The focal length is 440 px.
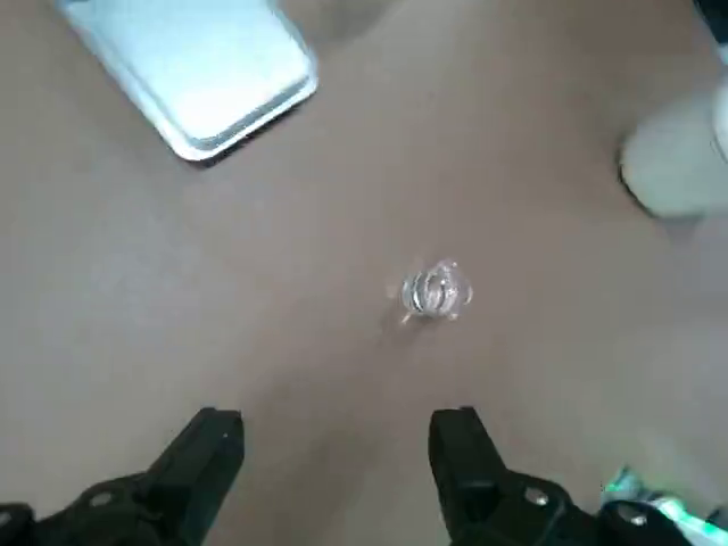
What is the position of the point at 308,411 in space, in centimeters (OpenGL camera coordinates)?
(-5.4, -12.4, -40.7)

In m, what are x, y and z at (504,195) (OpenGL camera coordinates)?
(0.159, 0.096, -0.509)

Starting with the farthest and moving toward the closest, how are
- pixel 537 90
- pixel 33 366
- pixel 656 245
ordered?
pixel 656 245 > pixel 537 90 > pixel 33 366

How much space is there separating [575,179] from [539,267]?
0.427 ft

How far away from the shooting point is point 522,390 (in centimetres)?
49.3

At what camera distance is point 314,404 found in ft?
1.34

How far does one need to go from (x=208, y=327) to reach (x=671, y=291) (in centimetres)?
59.1

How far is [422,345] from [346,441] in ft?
0.40

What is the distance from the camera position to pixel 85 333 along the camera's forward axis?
13.80 inches

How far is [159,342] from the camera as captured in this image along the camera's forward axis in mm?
369

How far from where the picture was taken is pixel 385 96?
1.532ft

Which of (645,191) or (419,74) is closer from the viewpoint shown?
(419,74)

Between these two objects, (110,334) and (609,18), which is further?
(609,18)

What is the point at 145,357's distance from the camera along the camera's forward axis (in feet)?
1.19

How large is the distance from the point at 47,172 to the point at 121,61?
0.11 meters

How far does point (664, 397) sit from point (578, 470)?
0.17m

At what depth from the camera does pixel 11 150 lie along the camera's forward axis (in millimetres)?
345

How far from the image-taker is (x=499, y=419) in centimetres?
48.0

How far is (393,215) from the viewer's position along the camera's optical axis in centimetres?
45.7

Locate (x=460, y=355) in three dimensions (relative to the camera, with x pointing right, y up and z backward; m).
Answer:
(0.099, -0.083, -0.469)

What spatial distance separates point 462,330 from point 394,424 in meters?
0.12

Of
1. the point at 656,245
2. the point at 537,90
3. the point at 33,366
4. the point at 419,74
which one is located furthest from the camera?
the point at 656,245

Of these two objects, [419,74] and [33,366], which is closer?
[33,366]
